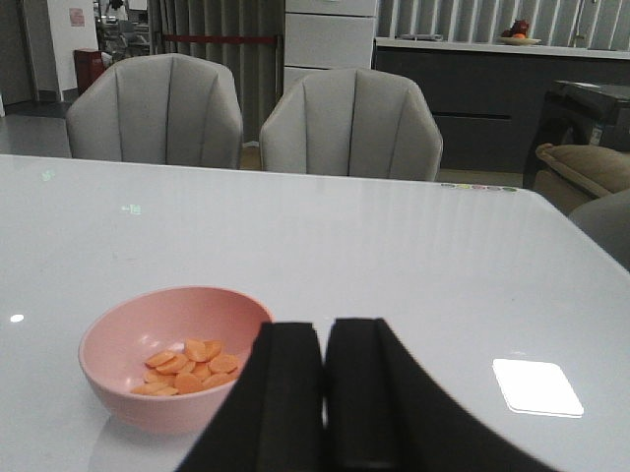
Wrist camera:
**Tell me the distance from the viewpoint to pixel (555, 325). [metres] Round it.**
0.47 metres.

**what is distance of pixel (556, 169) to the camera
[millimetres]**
1372 millimetres.

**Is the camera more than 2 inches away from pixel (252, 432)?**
Yes.

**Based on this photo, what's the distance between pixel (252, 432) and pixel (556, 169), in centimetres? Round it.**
148 centimetres.

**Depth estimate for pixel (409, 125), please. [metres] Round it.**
1.18 metres.

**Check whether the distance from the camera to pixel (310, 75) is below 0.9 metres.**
No.

